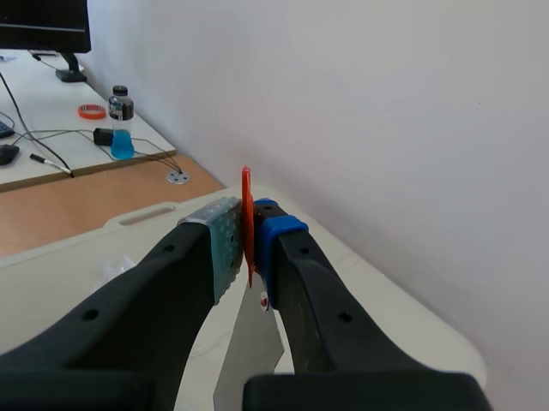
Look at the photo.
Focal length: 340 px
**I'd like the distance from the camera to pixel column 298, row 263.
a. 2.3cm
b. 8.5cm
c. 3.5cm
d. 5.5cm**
b

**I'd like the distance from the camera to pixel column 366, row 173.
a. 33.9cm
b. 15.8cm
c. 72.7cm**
c

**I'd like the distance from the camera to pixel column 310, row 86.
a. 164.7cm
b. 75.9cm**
b

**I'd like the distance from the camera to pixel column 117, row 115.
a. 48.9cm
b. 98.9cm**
b

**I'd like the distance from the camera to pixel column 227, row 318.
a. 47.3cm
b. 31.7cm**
a

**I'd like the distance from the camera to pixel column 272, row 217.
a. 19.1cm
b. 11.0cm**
b

